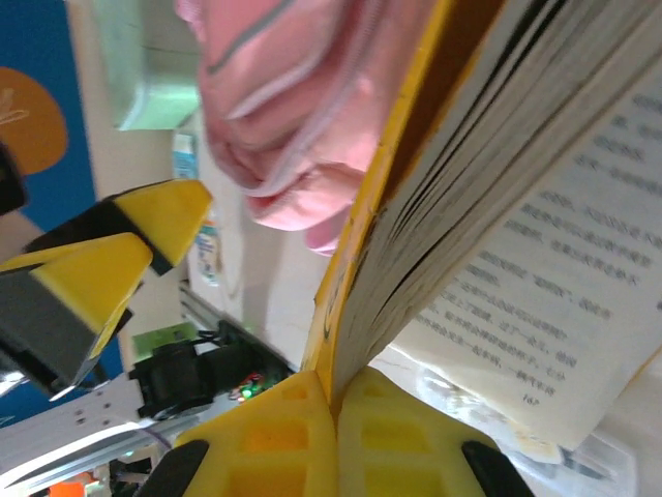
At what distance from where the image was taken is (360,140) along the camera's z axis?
25.5 centimetres

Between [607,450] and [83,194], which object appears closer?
[607,450]

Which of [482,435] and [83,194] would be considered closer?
[482,435]

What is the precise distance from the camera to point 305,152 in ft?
0.887

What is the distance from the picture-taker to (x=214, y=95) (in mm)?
398

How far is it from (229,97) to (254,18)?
0.249 ft

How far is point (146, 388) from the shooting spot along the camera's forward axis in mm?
476

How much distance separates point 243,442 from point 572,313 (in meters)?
0.186

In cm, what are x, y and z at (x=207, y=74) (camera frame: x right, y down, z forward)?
(-12.3, -17.6, 40.7)

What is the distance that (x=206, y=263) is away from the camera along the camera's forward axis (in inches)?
25.43

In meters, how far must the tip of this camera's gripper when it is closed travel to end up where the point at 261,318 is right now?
0.460

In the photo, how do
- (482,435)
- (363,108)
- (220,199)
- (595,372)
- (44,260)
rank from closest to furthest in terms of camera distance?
1. (482,435)
2. (44,260)
3. (595,372)
4. (363,108)
5. (220,199)

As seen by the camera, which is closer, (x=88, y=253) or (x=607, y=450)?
(x=88, y=253)

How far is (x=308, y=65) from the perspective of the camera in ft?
0.870

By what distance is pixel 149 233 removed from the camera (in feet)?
0.879

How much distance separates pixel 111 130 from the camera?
2.311 feet

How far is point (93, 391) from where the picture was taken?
1.518ft

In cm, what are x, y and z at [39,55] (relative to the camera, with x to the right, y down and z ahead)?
(-45.6, -30.5, 63.5)

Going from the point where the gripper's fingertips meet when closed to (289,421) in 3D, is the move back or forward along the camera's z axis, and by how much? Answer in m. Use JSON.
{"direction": "back", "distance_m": 0.022}

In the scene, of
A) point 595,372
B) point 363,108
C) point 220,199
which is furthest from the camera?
point 220,199

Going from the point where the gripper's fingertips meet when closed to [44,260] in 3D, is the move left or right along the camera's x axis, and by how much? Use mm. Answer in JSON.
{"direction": "left", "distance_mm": 116}

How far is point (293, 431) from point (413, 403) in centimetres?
2.3

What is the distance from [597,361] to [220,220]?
1.673ft

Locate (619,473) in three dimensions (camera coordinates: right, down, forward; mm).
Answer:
(151, 117, 210)

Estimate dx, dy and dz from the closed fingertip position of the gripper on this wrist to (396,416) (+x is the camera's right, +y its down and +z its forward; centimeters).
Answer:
(1.1, -0.4, -2.2)

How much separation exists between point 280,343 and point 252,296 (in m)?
0.082

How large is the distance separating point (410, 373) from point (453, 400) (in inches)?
2.25
